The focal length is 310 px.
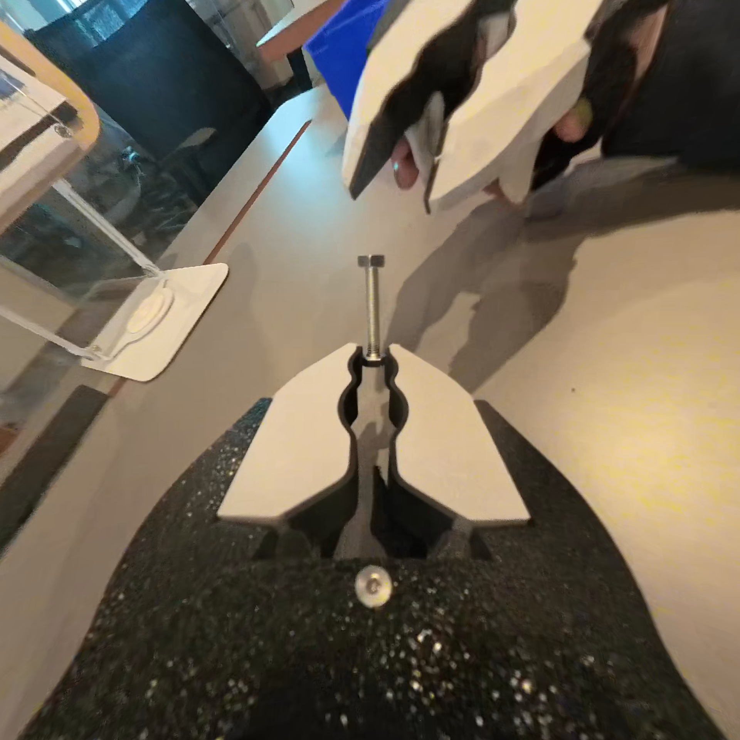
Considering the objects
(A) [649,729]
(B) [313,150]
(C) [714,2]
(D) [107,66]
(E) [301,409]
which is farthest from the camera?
(D) [107,66]

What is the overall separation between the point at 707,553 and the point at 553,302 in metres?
0.125

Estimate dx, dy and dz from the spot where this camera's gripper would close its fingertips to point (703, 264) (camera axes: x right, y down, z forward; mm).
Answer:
(165, -43, 10)

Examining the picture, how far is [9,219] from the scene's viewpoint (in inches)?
11.22

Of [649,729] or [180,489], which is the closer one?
[649,729]

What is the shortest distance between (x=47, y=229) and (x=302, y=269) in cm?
410.9

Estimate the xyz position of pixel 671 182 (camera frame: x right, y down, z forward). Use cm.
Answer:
(17.9, -11.1, 18.5)

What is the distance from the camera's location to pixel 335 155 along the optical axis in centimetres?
42.2

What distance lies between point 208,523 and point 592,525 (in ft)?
0.252

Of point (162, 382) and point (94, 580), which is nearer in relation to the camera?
point (94, 580)

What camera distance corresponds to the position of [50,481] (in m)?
0.315

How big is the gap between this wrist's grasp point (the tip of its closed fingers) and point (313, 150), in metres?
0.462

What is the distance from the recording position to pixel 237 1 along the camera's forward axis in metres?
2.832

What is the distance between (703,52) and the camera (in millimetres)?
142

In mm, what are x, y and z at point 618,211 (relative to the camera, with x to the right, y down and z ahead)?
(153, -97, 190)

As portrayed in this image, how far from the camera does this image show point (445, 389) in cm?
10.0

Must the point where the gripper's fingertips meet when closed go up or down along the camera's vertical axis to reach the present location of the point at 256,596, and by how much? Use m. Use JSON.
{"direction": "down", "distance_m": 0.044}

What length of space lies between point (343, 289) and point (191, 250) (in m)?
0.341

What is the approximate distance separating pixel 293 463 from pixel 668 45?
0.807ft

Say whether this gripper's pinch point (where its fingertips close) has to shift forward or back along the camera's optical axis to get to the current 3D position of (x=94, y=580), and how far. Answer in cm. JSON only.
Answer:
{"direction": "forward", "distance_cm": 7.8}

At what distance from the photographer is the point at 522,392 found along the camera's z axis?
0.527 ft

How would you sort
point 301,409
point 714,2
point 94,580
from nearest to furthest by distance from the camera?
point 301,409
point 714,2
point 94,580

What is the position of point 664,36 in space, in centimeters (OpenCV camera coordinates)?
(13.7, -15.6, 14.5)

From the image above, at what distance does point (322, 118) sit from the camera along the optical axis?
0.525 meters

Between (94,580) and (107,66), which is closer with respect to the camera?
(94,580)

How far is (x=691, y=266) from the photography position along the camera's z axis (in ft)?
0.513

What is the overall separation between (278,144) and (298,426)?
640 mm
